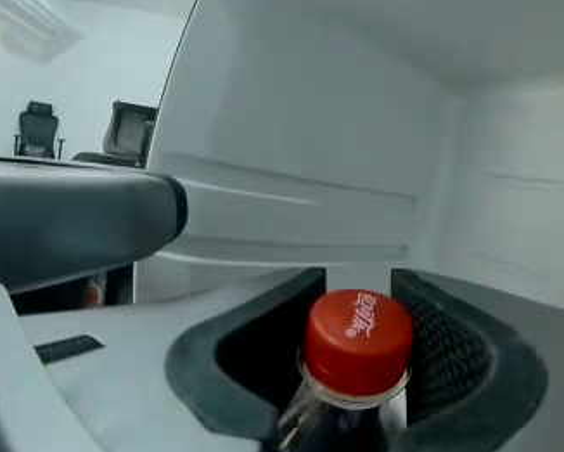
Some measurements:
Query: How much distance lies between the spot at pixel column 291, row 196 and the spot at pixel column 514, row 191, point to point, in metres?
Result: 0.153
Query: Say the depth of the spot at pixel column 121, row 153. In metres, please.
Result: 0.705
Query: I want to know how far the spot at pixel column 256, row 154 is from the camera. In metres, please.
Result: 0.145
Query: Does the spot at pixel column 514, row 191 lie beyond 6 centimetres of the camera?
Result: yes
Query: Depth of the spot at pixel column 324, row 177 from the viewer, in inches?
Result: 6.3
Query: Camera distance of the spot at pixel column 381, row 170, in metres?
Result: 0.169
